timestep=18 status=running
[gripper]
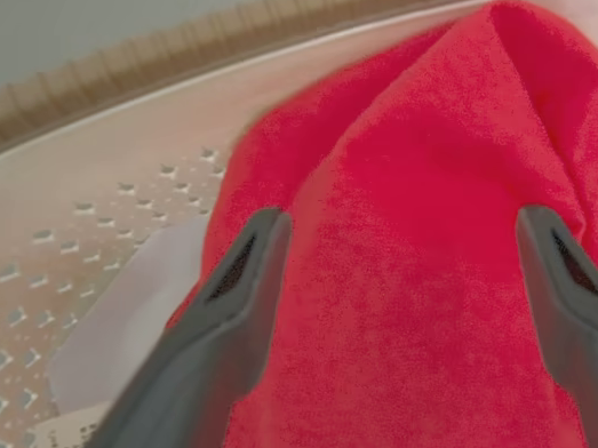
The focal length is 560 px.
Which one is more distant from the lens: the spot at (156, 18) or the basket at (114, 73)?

the spot at (156, 18)

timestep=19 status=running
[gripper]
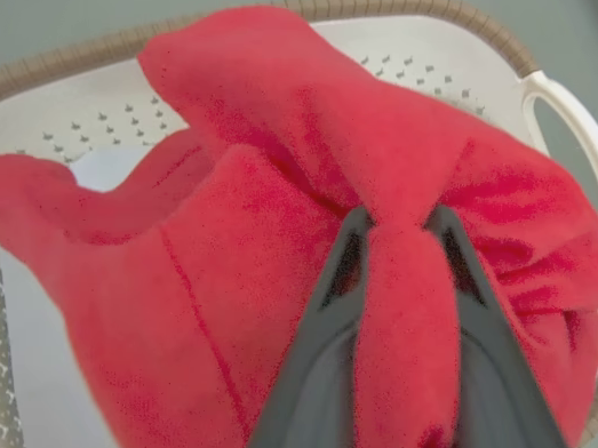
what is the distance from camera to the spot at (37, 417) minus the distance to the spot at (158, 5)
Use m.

about -0.140 metres

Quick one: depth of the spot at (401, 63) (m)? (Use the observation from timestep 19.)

about 0.303 metres

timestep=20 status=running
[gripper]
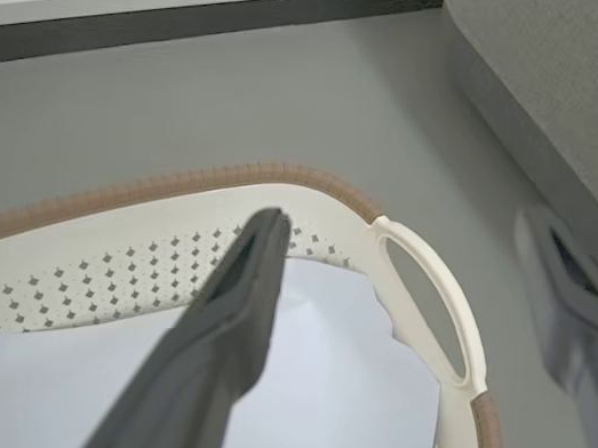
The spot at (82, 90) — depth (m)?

about 0.538 metres

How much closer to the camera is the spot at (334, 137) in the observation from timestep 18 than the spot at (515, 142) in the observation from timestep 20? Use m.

0.375 metres

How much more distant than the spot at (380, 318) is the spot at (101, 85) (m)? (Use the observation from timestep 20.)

about 0.195 metres

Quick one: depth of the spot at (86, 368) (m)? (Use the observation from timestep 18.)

about 0.200 metres

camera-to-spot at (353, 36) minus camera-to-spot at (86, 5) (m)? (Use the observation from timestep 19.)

about -0.124 metres

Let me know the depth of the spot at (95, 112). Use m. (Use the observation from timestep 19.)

about 0.279 metres

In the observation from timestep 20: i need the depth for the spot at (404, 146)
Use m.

about 0.581 metres

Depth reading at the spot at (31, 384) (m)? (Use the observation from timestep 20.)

about 0.343 metres

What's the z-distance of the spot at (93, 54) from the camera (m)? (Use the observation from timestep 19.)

about 0.241 metres

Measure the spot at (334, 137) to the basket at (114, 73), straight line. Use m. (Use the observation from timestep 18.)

about 0.055 metres

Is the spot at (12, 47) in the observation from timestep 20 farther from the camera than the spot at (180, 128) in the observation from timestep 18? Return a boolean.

true

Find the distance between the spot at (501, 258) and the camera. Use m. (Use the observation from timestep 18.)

about 0.125 metres

